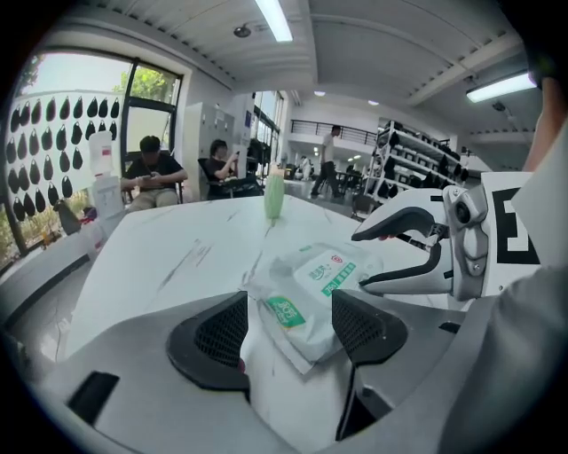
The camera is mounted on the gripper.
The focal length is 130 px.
[request] Need to know the nearer one: pixel column 281, row 265 or pixel column 379, row 148. Answer in a sentence.
[reply] Pixel column 281, row 265 is closest.
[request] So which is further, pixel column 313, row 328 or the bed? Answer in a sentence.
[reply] This photo doesn't show any bed.
[request] What depth would a depth sensor at the camera report for the pack (m)? Answer in a sentence.
[reply] I'd estimate 0.16 m.
[request] Tell me the distance from the viewpoint to pixel column 221, row 132. Give it in m. Answer in a sentence.
[reply] The camera is 1.97 m from pixel column 221, row 132.
